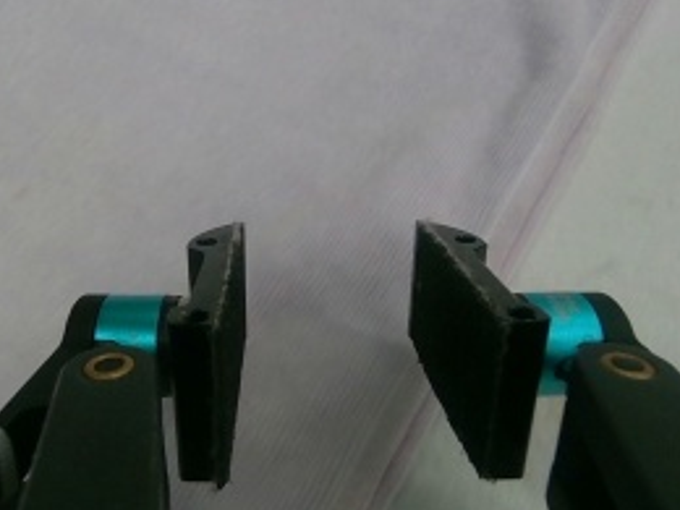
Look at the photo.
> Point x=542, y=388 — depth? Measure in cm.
~7.9 centimetres.
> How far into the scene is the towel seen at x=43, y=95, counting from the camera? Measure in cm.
~15.6 centimetres.
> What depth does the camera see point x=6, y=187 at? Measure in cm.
~13.9 centimetres.
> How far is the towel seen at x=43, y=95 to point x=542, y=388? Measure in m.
~0.151 metres.
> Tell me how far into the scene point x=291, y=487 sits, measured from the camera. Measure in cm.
~10.7 centimetres.
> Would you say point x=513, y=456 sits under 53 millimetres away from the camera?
No.
